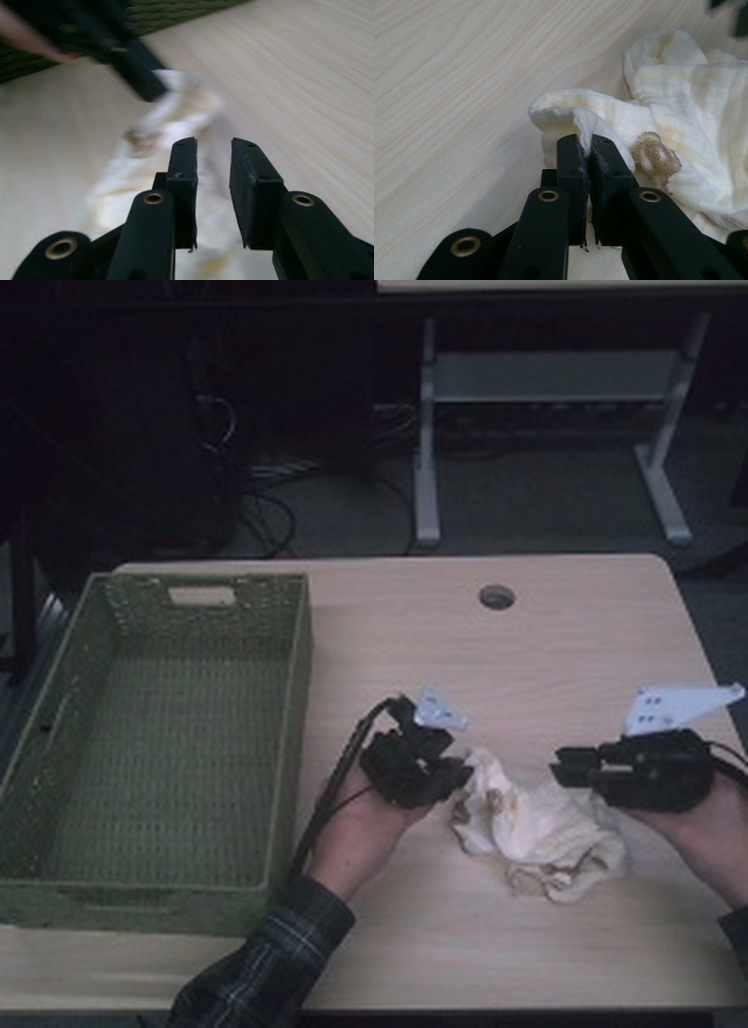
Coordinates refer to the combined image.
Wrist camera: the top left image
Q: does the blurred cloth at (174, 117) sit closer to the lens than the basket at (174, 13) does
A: Yes
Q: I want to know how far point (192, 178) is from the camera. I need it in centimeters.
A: Its depth is about 7.3 cm.
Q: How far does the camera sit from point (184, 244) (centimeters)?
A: Close to 7.7 cm.
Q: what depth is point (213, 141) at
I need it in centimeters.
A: Close to 22.2 cm.
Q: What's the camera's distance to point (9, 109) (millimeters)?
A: It's about 264 mm away.
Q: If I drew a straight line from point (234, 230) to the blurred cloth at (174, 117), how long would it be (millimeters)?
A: It's about 88 mm.
